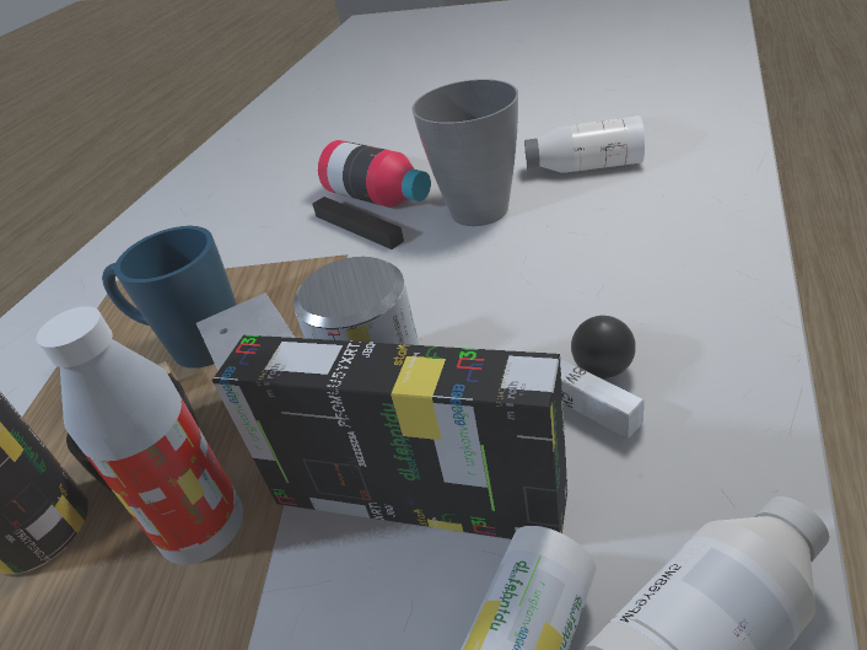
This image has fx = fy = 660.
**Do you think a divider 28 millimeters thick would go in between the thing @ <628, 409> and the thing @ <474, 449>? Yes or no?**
Yes

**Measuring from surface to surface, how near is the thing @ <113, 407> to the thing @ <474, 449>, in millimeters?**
Roughly 22 millimeters

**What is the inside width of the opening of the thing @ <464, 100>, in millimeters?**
Roughly 91 millimeters

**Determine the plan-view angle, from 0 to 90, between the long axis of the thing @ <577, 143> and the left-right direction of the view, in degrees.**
Roughly 2 deg

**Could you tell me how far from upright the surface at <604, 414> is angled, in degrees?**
Roughly 0 deg

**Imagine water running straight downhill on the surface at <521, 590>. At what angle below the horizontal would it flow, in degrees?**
Roughly 6 deg

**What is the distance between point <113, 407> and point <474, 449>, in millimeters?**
Roughly 179 millimeters

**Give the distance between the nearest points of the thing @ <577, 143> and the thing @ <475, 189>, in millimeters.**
Roughly 35 millimeters

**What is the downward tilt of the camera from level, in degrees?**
Roughly 39 deg

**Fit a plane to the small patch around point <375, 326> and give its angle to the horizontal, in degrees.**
Roughly 90 deg

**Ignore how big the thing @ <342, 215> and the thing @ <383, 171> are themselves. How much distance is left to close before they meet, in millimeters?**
Roughly 14 millimeters

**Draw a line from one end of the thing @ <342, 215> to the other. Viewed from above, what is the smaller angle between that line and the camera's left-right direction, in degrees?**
Roughly 44 deg

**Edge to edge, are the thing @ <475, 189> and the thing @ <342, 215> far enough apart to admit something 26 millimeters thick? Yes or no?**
Yes

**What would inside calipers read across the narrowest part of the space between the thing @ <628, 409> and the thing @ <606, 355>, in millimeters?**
Roughly 5 millimeters

